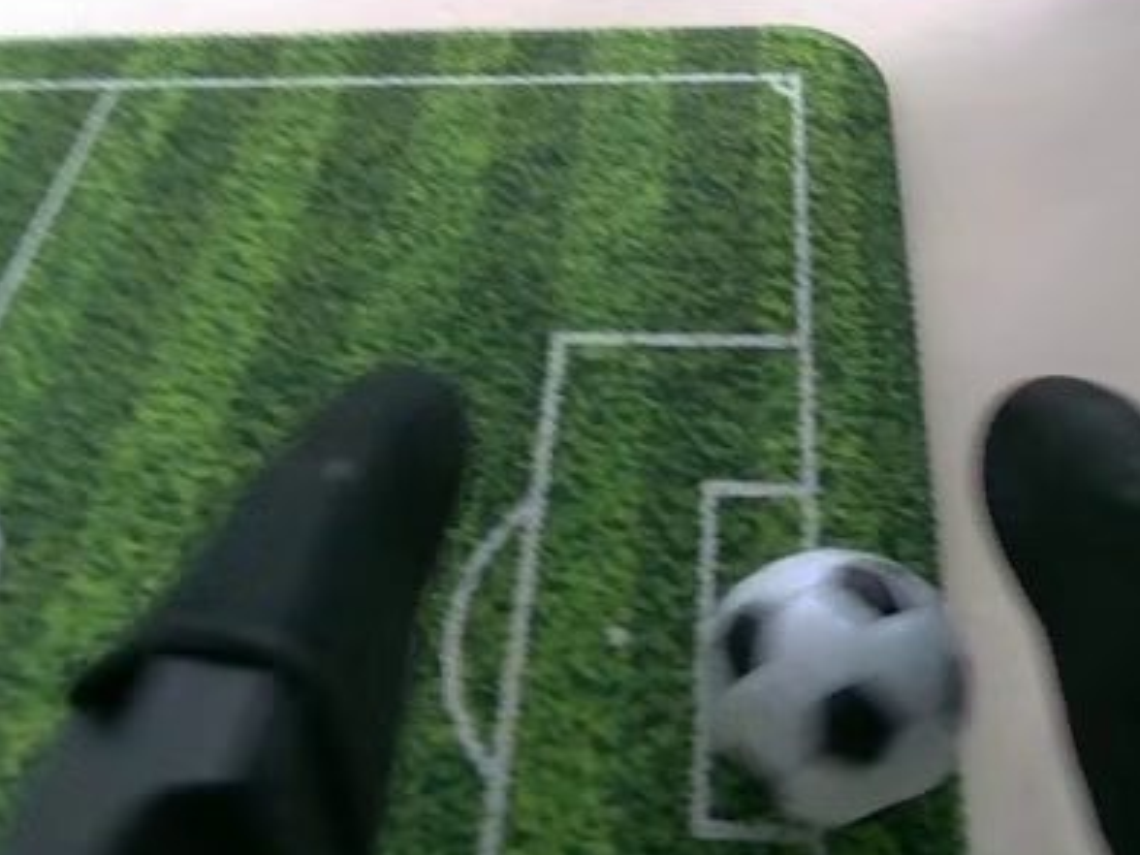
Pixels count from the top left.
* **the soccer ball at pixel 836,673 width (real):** 2.3 centimeters
